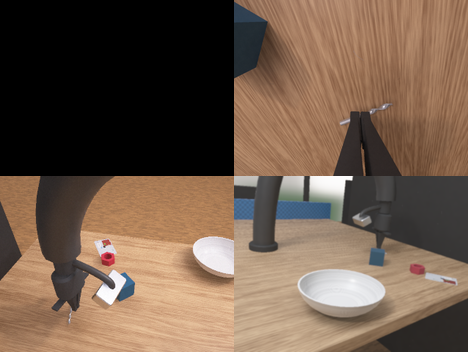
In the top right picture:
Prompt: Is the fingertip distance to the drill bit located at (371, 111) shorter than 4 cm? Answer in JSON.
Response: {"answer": true}

